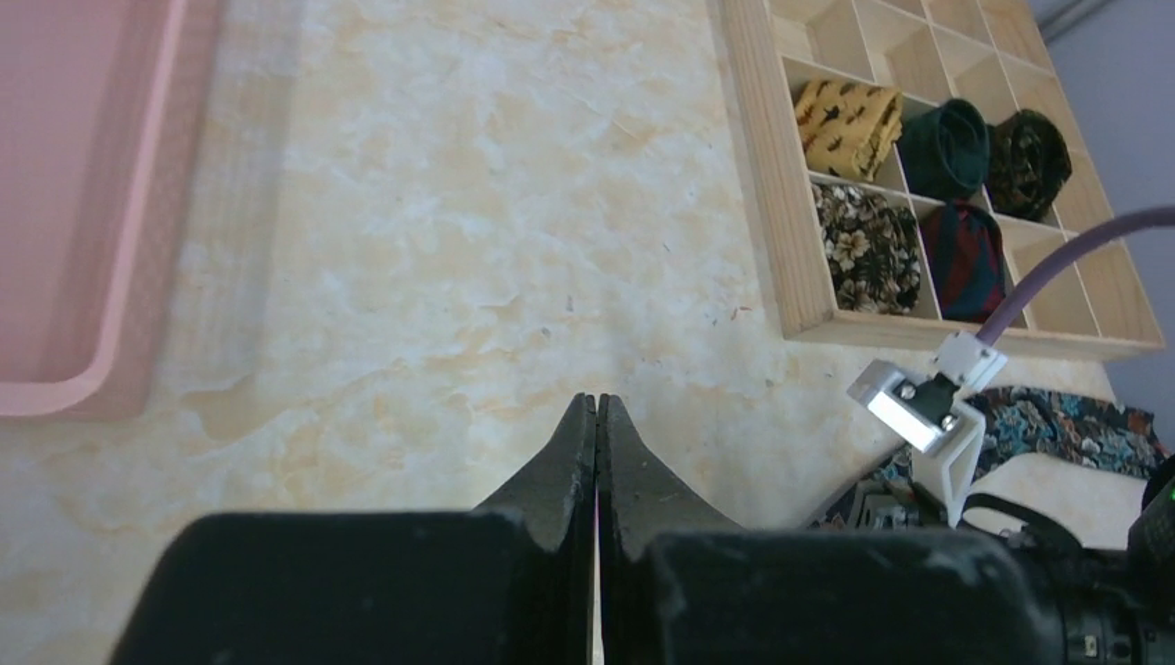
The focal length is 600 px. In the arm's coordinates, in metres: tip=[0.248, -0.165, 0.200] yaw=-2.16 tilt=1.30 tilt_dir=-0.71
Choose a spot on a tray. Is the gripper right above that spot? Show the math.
Tray: pixel (104, 58)
Where the gripper would land: (449, 502)
Error right in the image ≈ -0.199 m
Error up in the image ≈ 0.205 m
Image right, in the arm's axes = (cos(yaw), sin(yaw)) = (cos(-2.16), sin(-2.16)) = (-0.556, -0.831)
Image up, in the arm's axes = (-sin(yaw), cos(yaw)) = (0.831, -0.556)
Move = error right × image right + error up × image up = -0.199 × (-0.556, -0.831) + 0.205 × (0.831, -0.556) = (0.281, 0.051) m
Goal = tip + move = (0.248, -0.165) + (0.281, 0.051) = (0.529, -0.114) m
Length of the move = √(0.281² + 0.051²) = 0.286 m
Lined up (within 0.02 m)? 0.286 ≥ 0.02, so no
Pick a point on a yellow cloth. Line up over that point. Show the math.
Yellow cloth: pixel (845, 111)
Where the gripper would land: (449, 502)
Error right in the image ≈ 0.259 m
Error up in the image ≈ 0.297 m
Image right, in the arm's axes = (cos(yaw), sin(yaw)) = (cos(-2.16), sin(-2.16)) = (-0.556, -0.831)
Image up, in the arm's axes = (-sin(yaw), cos(yaw)) = (0.831, -0.556)
Move = error right × image right + error up × image up = 0.259 × (-0.556, -0.831) + 0.297 × (0.831, -0.556) = (0.103, -0.380) m
Goal = tip + move = (0.248, -0.165) + (0.103, -0.380) = (0.351, -0.545) m
Length of the move = √(0.103² + (-0.380)²) = 0.394 m
Already lined up (within 0.02 m)? 0.394 ≥ 0.02, so no
